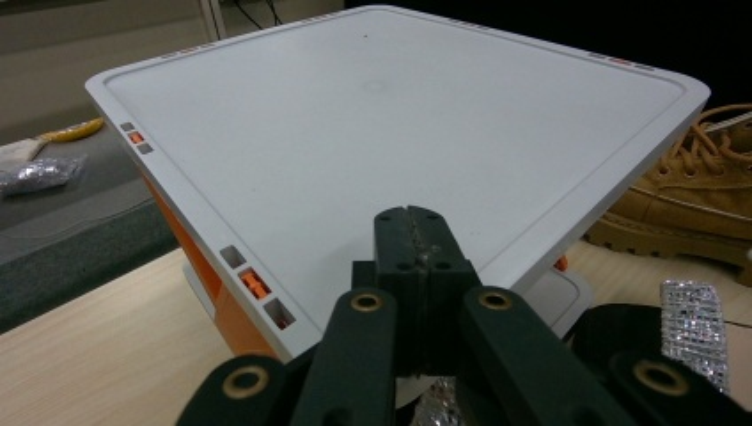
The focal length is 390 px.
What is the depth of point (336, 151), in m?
0.16
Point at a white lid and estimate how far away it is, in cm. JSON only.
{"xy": [373, 107], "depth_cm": 19.2}
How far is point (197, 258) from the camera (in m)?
0.18
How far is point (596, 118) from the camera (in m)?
0.18
